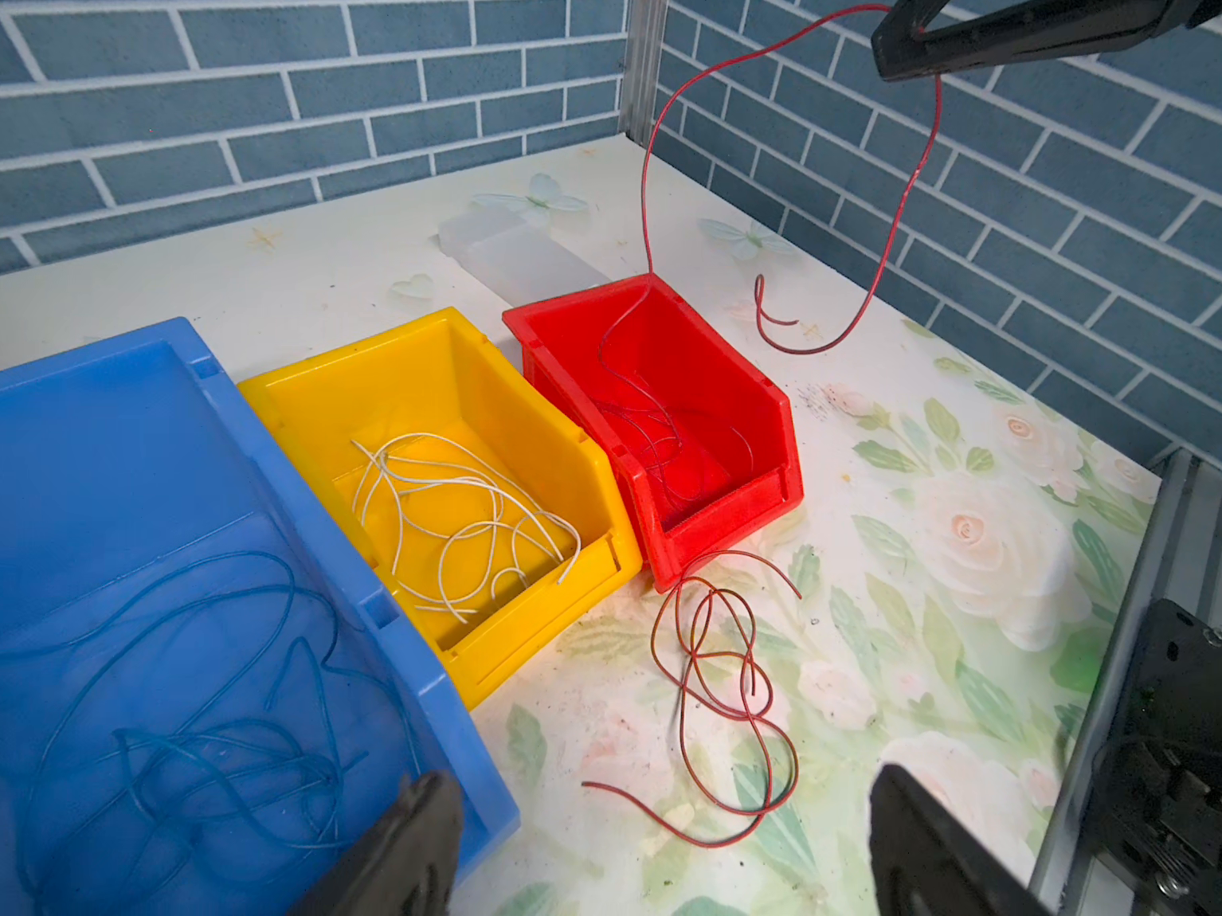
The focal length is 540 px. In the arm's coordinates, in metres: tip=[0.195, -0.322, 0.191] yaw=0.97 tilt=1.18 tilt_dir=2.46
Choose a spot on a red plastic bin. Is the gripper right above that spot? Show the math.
Red plastic bin: at (707, 469)
Going straight down, the gripper lands at: (579, 883)
Error right in the picture ~ 0.067 m
Error up in the picture ~ 0.222 m
Picture right, in the arm's axes = (cos(yaw), sin(yaw)) = (cos(0.97), sin(0.97)) = (0.565, 0.825)
Picture up, in the arm's axes = (-sin(yaw), cos(yaw)) = (-0.825, 0.565)
Move = error right * picture right + error up * picture up = 0.067 * (0.565, 0.825) + 0.222 * (-0.825, 0.565) = (-0.145, 0.181) m
Target = tip + move = (0.195, -0.322) + (-0.145, 0.181) = (0.050, -0.141) m
Distance to move = sqrt((-0.145)**2 + 0.181**2) = 0.232 m
Lined up (within 0.02 m)? 0.232 >= 0.02, so no
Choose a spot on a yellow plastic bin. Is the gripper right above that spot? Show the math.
Yellow plastic bin: at (426, 376)
Going straight down, the gripper lands at: (579, 883)
Error right in the picture ~ -0.117 m
Error up in the picture ~ 0.226 m
Picture right, in the arm's axes = (cos(yaw), sin(yaw)) = (cos(0.97), sin(0.97)) = (0.565, 0.825)
Picture up, in the arm's axes = (-sin(yaw), cos(yaw)) = (-0.825, 0.565)
Move = error right * picture right + error up * picture up = -0.117 * (0.565, 0.825) + 0.226 * (-0.825, 0.565) = (-0.253, 0.031) m
Target = tip + move = (0.195, -0.322) + (-0.253, 0.031) = (-0.058, -0.291) m
Distance to move = sqrt((-0.253)**2 + 0.031**2) = 0.255 m
Lined up (within 0.02 m)? 0.255 >= 0.02, so no
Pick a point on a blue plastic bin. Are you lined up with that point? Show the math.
Blue plastic bin: at (102, 469)
Going straight down, the gripper lands at: (579, 883)
Error right in the picture ~ -0.225 m
Error up in the picture ~ 0.130 m
Picture right, in the arm's axes = (cos(yaw), sin(yaw)) = (cos(0.97), sin(0.97)) = (0.565, 0.825)
Picture up, in the arm's axes = (-sin(yaw), cos(yaw)) = (-0.825, 0.565)
Move = error right * picture right + error up * picture up = -0.225 * (0.565, 0.825) + 0.130 * (-0.825, 0.565) = (-0.234, -0.112) m
Target = tip + move = (0.195, -0.322) + (-0.234, -0.112) = (-0.039, -0.434) m
Distance to move = sqrt((-0.234)**2 + (-0.112)**2) = 0.259 m
Lined up (within 0.02 m)? 0.259 >= 0.02, so no
